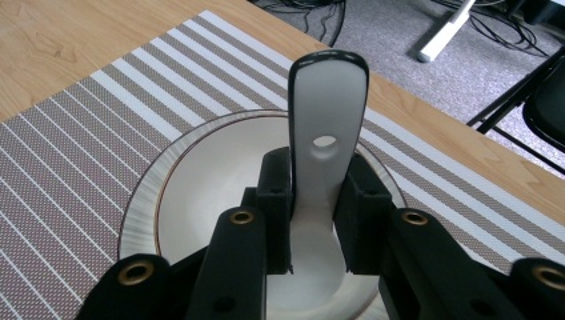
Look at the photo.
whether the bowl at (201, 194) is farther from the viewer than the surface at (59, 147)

No.

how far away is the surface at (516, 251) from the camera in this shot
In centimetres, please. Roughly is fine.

22 cm.

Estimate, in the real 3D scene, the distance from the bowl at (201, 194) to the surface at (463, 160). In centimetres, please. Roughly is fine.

23 cm.

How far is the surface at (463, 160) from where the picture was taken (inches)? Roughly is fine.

10 in.

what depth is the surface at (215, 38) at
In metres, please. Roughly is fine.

0.31 m.

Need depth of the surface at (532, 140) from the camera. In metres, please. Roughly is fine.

1.09 m.

